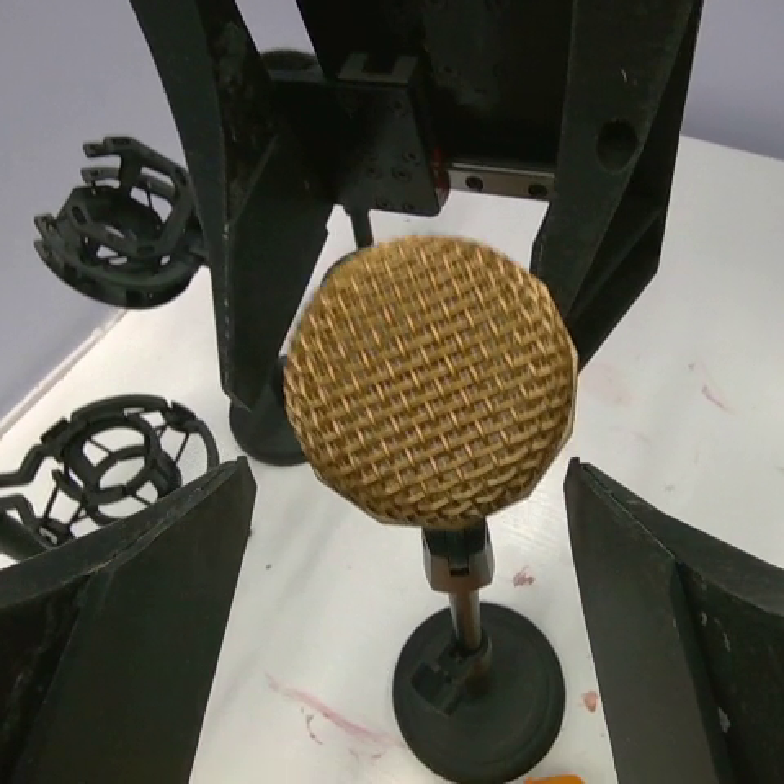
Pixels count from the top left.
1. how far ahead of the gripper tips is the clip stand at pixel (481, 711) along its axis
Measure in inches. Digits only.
1.2
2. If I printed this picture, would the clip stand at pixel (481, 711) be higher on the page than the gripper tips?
no
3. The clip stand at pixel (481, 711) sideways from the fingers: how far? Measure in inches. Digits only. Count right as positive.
1.4
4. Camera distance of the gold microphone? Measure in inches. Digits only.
4.1
